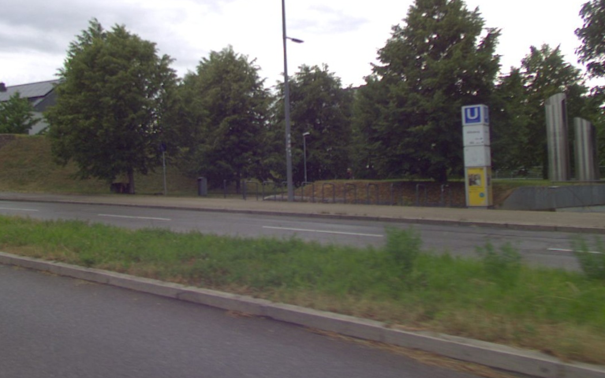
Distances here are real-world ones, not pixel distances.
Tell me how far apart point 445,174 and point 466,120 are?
14.7ft

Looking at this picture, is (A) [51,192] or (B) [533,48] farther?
(B) [533,48]

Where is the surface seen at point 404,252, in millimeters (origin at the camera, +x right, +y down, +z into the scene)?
(1684, 1010, 9872)

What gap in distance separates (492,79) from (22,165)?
28.3m

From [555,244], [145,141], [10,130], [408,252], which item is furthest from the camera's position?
[10,130]

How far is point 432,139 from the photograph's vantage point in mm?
23083

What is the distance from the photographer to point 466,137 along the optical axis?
21.9 metres

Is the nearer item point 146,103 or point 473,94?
point 473,94

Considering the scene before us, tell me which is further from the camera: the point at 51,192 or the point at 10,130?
the point at 10,130

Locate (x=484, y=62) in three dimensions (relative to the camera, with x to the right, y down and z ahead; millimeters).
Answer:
(7016, -4781, 22812)

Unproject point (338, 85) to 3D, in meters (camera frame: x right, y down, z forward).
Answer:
(2.48, -7.15, 40.61)

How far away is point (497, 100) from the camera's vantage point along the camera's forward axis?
908 inches

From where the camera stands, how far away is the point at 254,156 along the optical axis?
3416 centimetres

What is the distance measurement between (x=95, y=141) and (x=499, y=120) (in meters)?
18.2

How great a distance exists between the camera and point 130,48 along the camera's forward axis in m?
27.5

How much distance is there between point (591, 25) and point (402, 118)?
14518 mm

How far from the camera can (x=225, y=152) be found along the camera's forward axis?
109 feet

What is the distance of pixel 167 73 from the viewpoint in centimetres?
2846

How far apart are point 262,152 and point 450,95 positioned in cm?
1252

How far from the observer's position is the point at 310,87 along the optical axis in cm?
4067

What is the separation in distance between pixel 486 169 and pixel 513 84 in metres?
4.81

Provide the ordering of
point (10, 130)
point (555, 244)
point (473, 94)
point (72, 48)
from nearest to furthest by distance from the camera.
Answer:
point (555, 244), point (473, 94), point (72, 48), point (10, 130)

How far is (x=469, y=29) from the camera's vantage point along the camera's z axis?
78.4 feet
